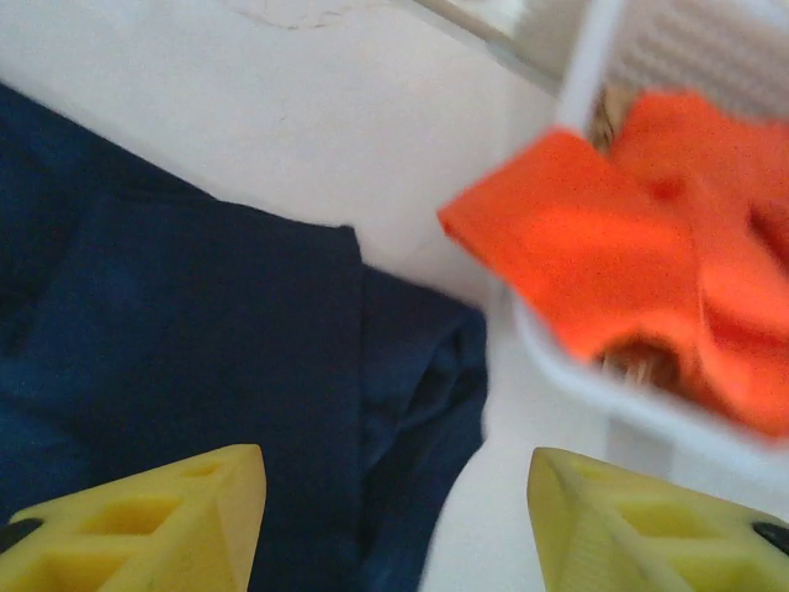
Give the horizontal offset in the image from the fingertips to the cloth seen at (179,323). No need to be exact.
left: 116 millimeters
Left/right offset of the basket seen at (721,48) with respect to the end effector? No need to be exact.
right: 196 millimeters
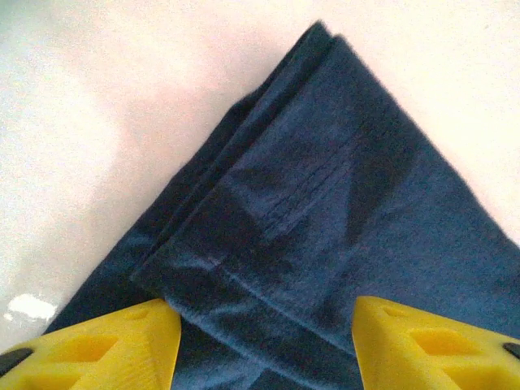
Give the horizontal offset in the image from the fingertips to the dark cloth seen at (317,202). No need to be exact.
right: 17 millimeters
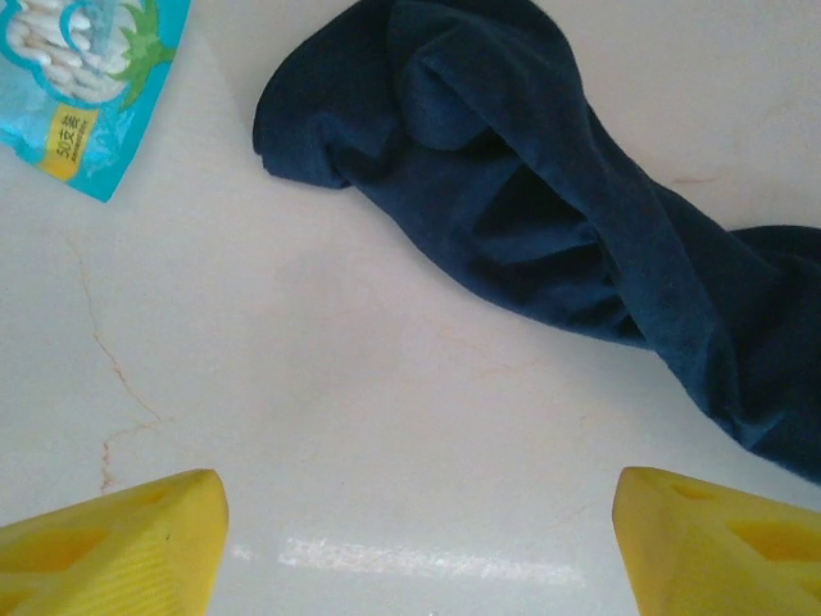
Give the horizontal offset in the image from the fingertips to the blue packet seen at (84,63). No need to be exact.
left: 135 millimeters
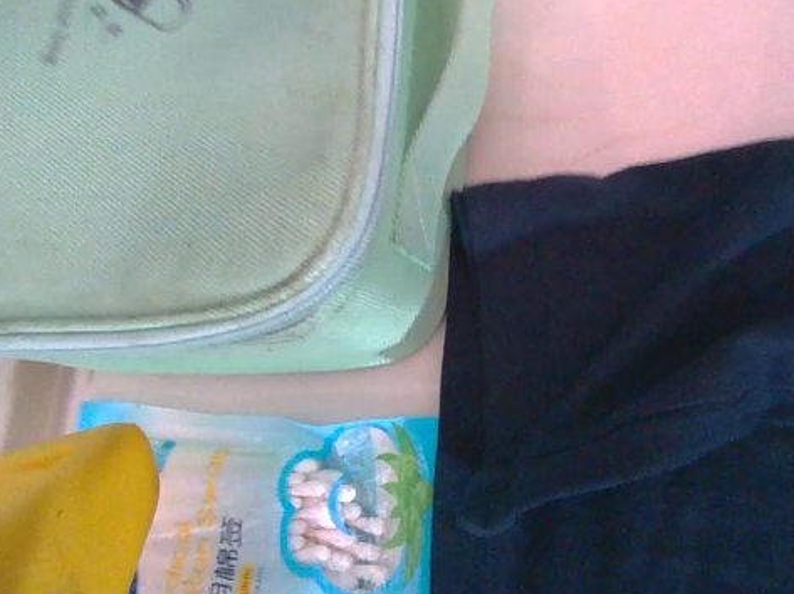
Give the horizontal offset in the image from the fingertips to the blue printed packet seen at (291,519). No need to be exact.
left: 69 millimeters
